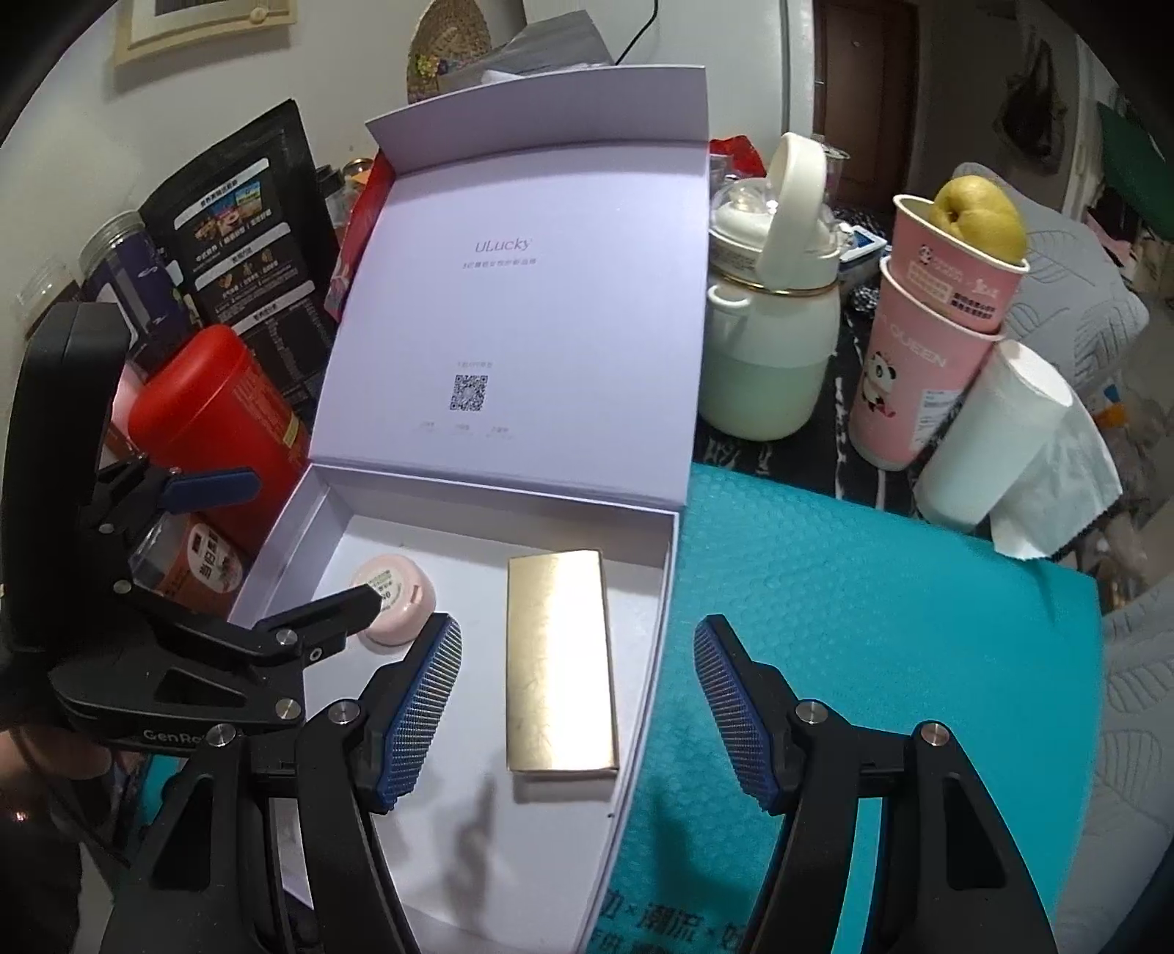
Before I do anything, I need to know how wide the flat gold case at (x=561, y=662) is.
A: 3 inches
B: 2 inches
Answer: B
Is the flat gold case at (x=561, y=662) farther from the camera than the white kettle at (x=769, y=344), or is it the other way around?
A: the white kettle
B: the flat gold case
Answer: A
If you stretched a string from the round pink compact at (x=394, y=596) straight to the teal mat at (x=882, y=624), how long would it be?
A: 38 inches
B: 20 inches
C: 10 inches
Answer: C
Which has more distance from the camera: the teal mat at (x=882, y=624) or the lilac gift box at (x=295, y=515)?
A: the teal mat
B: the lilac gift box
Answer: B
